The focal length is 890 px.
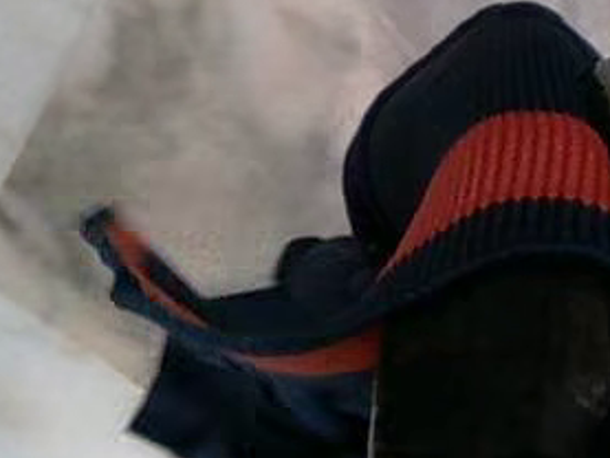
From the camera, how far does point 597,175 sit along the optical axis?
2.47 inches

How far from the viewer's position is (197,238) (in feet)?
2.23

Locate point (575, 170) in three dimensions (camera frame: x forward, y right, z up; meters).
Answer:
(0.062, 0.019, 0.004)

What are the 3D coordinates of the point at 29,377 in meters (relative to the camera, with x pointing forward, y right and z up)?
(0.676, -0.188, -0.101)

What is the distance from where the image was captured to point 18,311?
68.2 centimetres

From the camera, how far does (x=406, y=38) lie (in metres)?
0.69

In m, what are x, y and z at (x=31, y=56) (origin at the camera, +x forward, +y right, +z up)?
(0.706, -0.205, 0.133)

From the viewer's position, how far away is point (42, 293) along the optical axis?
682 mm

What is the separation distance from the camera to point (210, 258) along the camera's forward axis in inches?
26.70

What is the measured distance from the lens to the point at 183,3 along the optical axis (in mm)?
703

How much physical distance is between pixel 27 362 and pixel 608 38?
0.49 m

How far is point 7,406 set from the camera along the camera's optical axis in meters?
0.68

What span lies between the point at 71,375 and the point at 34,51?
0.795 feet

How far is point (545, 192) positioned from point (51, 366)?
0.65m

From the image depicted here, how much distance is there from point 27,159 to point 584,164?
2.207ft

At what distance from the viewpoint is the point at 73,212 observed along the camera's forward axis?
68.9 cm

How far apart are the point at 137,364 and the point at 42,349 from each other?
67 mm
